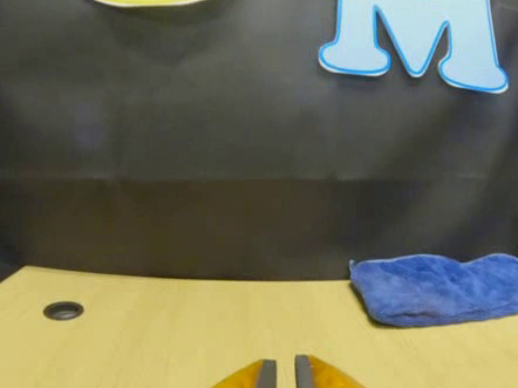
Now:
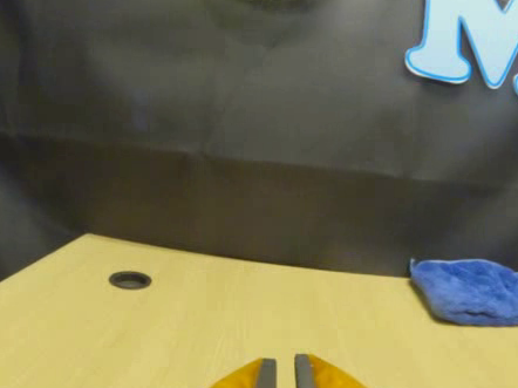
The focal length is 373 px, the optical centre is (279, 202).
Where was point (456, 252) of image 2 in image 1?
[397, 249]
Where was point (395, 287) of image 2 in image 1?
[334, 292]
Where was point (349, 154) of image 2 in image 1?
[268, 161]
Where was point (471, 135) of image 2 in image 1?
[397, 127]
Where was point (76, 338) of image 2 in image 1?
[14, 375]
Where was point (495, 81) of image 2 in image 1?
[417, 69]
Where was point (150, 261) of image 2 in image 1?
[83, 290]
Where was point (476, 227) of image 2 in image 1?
[414, 222]
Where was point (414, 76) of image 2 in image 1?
[329, 74]
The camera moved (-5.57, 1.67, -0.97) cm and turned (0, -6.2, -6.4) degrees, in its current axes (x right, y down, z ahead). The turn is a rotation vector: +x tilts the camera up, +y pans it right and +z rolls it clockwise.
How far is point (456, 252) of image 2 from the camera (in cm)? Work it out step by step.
Match in image 1: (397, 249)
Lens distortion: too large to triangulate
Depth: about 60.4 cm
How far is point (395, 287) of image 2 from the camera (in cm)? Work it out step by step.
Match in image 1: (334, 292)
Lens distortion: too large to triangulate
Depth: about 56.7 cm
